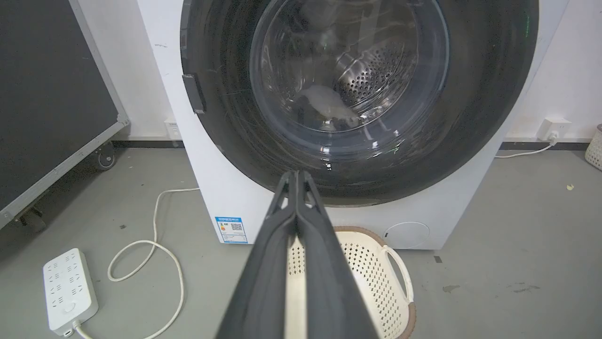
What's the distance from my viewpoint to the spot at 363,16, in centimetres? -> 34.1 centimetres
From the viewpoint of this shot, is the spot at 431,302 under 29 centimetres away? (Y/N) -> N
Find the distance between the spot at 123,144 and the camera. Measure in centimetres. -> 116.2 centimetres
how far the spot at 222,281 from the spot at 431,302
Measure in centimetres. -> 52.2 centimetres
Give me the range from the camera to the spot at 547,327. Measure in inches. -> 18.5 inches
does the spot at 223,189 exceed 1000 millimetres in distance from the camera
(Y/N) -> N
